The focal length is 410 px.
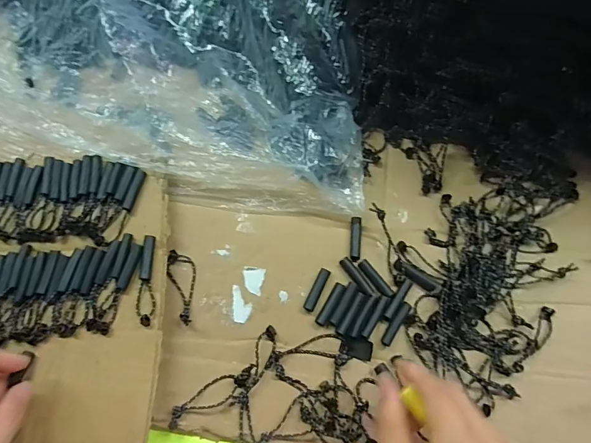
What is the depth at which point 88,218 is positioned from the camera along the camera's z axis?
345mm

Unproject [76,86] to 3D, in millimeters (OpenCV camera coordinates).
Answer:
(-218, -134, 402)

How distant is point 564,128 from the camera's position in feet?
1.14

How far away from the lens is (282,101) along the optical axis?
0.38 meters

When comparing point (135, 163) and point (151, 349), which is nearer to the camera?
point (151, 349)

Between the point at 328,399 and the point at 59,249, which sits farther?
the point at 59,249

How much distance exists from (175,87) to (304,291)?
23.5cm

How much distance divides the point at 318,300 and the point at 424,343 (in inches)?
3.55

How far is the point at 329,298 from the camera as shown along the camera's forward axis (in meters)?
0.34

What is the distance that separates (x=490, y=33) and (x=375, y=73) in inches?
3.98

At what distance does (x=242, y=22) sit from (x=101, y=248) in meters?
0.26

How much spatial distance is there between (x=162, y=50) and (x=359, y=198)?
0.812ft

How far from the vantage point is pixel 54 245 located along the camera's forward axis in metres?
0.34

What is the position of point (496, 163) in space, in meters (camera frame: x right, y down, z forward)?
(0.181, -0.052, 0.371)

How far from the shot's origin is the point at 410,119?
392 mm

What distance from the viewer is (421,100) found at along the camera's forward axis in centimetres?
38.7

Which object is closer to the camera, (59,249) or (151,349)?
(151,349)

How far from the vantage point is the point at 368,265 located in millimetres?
346

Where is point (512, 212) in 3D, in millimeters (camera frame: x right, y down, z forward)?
(194, -8, 369)

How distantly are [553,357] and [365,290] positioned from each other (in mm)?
160

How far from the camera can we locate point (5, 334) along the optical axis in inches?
12.41
